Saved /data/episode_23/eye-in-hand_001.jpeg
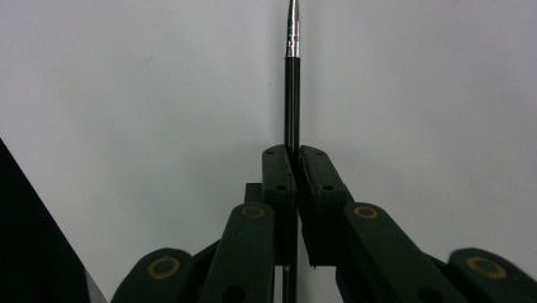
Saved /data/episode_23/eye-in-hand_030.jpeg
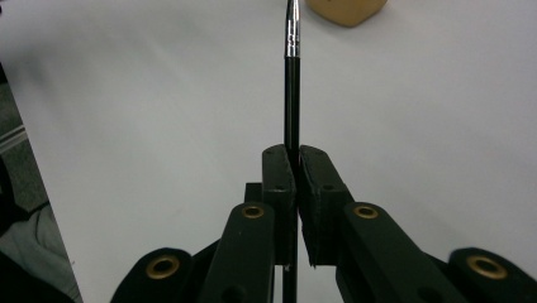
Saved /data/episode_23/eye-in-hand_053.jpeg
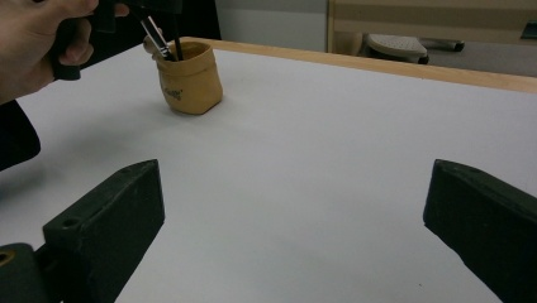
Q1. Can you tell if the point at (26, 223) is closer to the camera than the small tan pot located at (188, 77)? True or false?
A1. True.

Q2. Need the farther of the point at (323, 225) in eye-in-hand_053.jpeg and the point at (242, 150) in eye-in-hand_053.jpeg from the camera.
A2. The point at (242, 150) in eye-in-hand_053.jpeg.

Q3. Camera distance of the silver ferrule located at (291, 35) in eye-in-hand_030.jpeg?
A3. 8.4 cm.

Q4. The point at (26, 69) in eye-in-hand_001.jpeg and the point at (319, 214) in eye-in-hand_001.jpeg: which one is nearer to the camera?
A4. The point at (319, 214) in eye-in-hand_001.jpeg.

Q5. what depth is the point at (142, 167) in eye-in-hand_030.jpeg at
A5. 20.7 cm.

